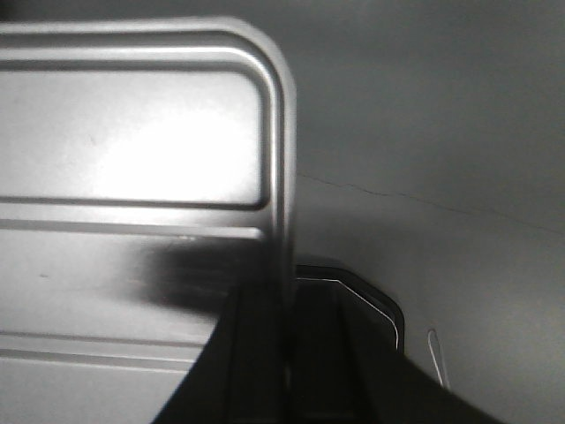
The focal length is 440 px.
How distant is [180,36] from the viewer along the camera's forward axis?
0.10m

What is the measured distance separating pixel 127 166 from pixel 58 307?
5.1 centimetres

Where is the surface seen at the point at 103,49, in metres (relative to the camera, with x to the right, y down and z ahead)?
(-0.043, -0.036, 0.106)

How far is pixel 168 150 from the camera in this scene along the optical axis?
113 millimetres

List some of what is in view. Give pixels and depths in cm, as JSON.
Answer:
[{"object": "tray", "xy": [133, 159], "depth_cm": 11.5}]

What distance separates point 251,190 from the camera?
0.11m

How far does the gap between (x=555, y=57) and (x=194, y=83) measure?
1.01 meters

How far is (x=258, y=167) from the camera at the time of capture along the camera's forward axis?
0.11 meters

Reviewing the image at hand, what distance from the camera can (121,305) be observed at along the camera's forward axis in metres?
0.13

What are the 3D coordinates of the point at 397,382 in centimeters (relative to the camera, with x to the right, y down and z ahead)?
(1.9, 3.0, 7.2)

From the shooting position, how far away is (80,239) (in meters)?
0.13

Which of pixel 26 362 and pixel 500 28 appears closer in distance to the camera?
pixel 26 362

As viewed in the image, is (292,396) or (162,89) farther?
(162,89)

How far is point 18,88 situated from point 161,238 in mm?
53

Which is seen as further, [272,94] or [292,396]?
[272,94]

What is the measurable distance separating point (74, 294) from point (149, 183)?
0.144 ft

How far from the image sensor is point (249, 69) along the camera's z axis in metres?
0.10

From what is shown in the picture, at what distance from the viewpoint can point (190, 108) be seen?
0.11 meters
